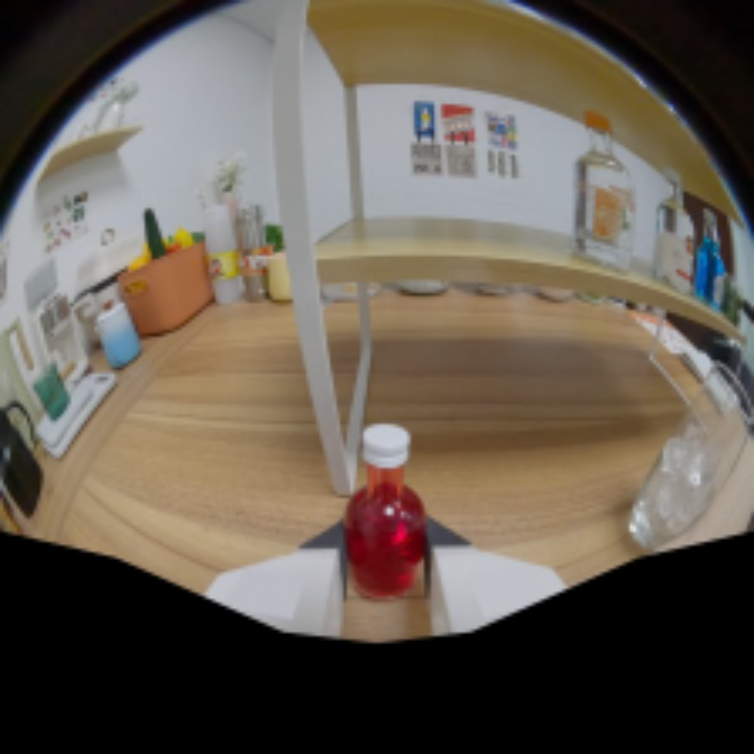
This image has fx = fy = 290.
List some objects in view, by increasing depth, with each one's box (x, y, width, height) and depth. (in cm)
wooden shelf: [316, 219, 428, 124]; 11.0 cm
brown storage basket: [118, 242, 97, 95]; 42.1 cm
clear glass bottle: [239, 205, 27, 98]; 46.1 cm
yellow cup: [266, 252, 27, 51]; 48.9 cm
white flower: [215, 151, 31, 41]; 89.1 cm

